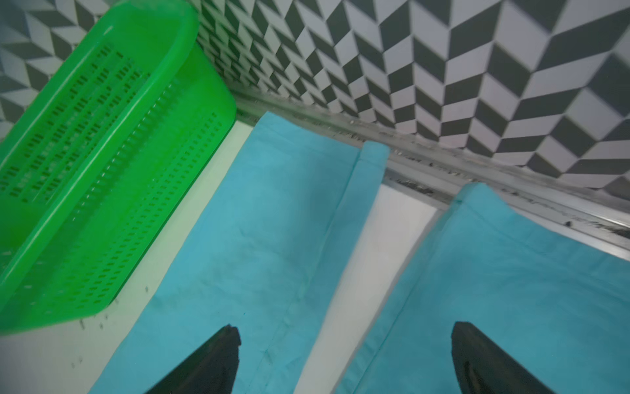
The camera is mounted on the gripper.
what is distance of the cloth at [259, 264] to the camera
(1) 62 mm
(2) 389 mm
(3) 114 mm
(4) 211 mm
Answer: (4)
How far to the side of the end effector does the cloth at [259, 264] lie?
(1) 69 mm to the left
(2) 69 mm to the right
Answer: (1)
